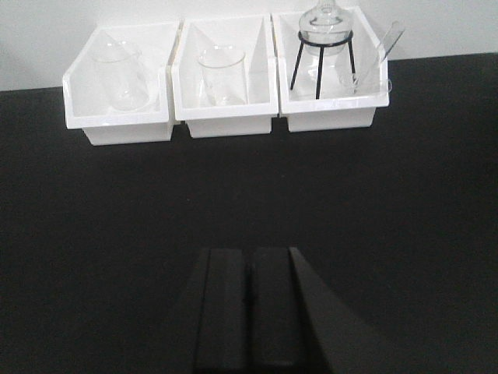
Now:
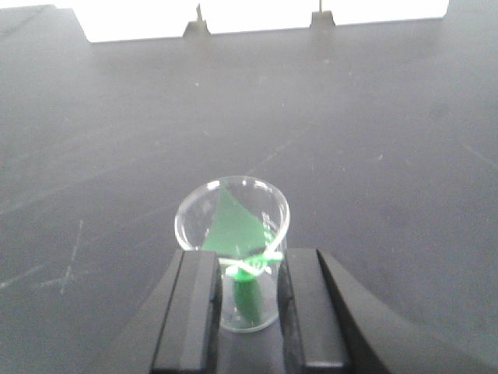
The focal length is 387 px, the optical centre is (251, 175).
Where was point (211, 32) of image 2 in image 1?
[192, 136]
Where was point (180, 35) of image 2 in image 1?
[168, 139]
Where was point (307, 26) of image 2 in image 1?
[268, 132]
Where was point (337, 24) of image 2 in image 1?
[291, 131]
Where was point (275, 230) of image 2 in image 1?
hidden
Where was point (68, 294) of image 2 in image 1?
out of view
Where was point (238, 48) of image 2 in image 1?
[216, 156]
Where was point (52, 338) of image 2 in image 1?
out of view
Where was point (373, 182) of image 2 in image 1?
hidden
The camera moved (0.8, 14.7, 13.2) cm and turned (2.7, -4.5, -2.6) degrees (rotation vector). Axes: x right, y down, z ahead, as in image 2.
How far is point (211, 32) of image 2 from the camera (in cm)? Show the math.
Match in image 1: (192, 136)
Lens distortion: small
With the camera's turn undone = (192, 136) rotated by (-2.7, 4.5, 2.6) degrees = (224, 153)
Parallax in y = 153 - 32 = 121 px
Pixels from centre = 153 - 175 = -22 px
Depth = (focal length * move down - pixels from centre * move ahead) / parallax = (387 * 14.7 - (-22) * 13.2) / 121 = (5688.9 - (-290.4)) / 121 = 5979.3 / 121 = 49.4 cm
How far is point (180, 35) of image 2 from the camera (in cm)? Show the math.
Match in image 1: (168, 139)
Lens distortion: small
With the camera's turn undone = (168, 139) rotated by (-2.7, 4.5, 2.6) degrees = (201, 155)
Parallax in y = 155 - 35 = 120 px
Pixels from centre = 155 - 175 = -20 px
Depth = (focal length * move down - pixels from centre * move ahead) / parallax = (387 * 14.7 - (-20) * 13.2) / 120 = (5688.9 - (-264)) / 120 = 5952.9 / 120 = 49.6 cm
